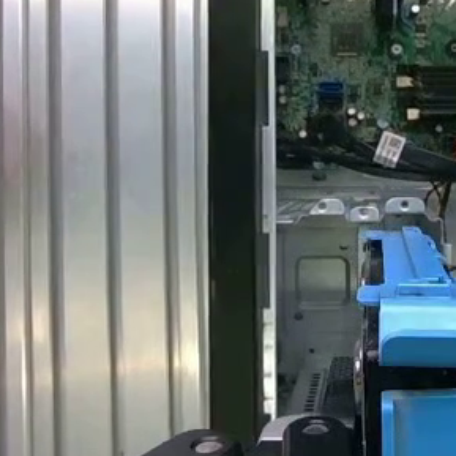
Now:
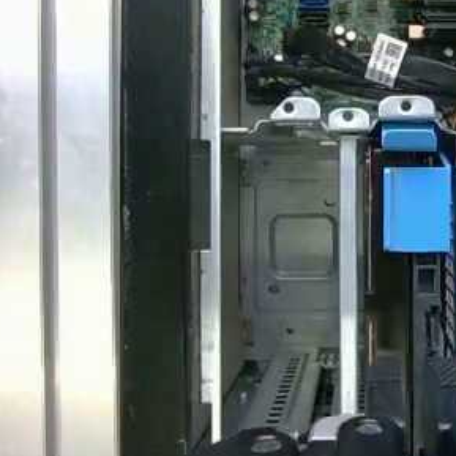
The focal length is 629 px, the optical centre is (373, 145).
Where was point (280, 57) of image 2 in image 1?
[304, 133]
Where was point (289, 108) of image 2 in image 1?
[322, 206]
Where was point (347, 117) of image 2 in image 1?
[363, 212]
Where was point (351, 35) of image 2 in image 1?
[360, 115]
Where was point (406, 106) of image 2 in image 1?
[404, 204]
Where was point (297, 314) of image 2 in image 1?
[317, 336]
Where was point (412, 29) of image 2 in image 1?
[410, 111]
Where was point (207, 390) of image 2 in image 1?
[267, 405]
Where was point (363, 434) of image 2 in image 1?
on the gripper
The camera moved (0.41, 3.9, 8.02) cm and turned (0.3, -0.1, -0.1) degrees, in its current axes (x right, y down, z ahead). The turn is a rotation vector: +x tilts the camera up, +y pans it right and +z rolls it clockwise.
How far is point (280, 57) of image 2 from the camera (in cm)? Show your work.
Match in image 1: (304, 133)
Lens distortion: small
Corrected for the turn = (304, 133) rotated by (-0.3, 0.1, 0.1) degrees = (305, 136)
Shift in y = 136 - 57 = 79 px
Pixels from centre = 136 - 145 = -9 px
Depth = (focal length * move down - pixels from centre * move ahead) / shift = (629 * 3.9 - (-9) * 8.02) / 79 = (2453.1 - (-72.18)) / 79 = 2525.28 / 79 = 32.0 cm
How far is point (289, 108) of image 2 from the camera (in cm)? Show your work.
Match in image 1: (322, 206)
Lens distortion: small
Corrected for the turn = (322, 206) rotated by (-0.3, 0.1, 0.1) degrees = (323, 209)
Shift in y = 209 - 108 = 101 px
Pixels from centre = 209 - 145 = 64 px
Depth = (focal length * move down - pixels from centre * move ahead) / shift = (629 * 3.9 - 64 * 8.02) / 101 = (2453.1 - 513.28) / 101 = 1939.82 / 101 = 19.2 cm
